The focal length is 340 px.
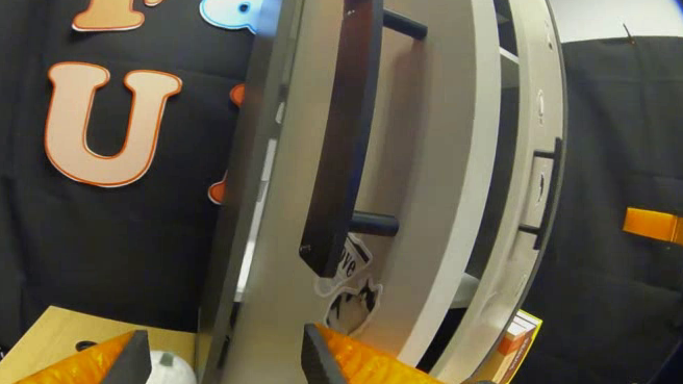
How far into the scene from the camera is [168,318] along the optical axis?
695 mm

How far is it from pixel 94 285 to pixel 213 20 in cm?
78.5

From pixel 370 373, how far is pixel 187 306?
75.2cm

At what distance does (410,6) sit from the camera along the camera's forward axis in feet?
0.522

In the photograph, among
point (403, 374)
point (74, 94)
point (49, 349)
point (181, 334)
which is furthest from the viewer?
point (181, 334)

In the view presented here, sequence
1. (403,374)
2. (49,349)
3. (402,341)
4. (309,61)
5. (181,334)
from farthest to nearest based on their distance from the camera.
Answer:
(181,334), (49,349), (309,61), (402,341), (403,374)

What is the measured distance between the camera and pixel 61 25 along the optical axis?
18.63 inches

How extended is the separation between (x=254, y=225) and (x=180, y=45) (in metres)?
0.549

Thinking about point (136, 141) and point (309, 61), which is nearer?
point (309, 61)

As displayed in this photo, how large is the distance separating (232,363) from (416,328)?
0.319 m

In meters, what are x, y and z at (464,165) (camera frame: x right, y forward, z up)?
(0.050, 0.126, 0.011)

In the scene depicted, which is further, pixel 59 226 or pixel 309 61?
pixel 59 226

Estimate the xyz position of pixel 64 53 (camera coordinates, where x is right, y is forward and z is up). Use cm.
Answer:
(-58.8, 48.9, 36.7)

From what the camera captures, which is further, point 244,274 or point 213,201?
point 213,201

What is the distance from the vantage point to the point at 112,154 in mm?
580

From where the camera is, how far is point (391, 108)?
17.4 centimetres

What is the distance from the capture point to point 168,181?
641 millimetres

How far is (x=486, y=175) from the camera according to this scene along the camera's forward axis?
127 millimetres

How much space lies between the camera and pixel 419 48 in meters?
0.155

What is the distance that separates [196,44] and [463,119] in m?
0.701

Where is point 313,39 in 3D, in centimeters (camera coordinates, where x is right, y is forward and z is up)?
(-1.7, 29.6, 16.8)

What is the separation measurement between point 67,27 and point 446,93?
2.718ft

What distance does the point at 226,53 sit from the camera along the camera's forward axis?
0.656 metres
